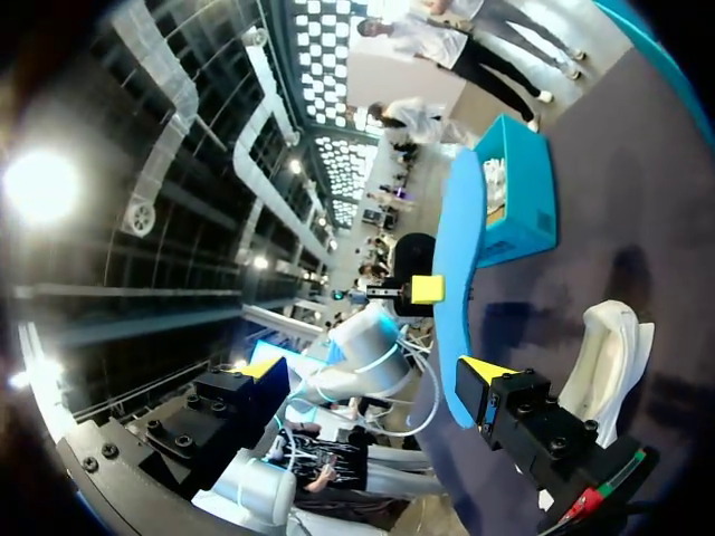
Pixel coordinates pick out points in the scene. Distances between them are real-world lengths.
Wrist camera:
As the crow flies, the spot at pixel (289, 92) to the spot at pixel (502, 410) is 7.57 m.
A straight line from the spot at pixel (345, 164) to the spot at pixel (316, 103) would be 2.36 m long.
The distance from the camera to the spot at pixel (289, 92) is 4.92 m.
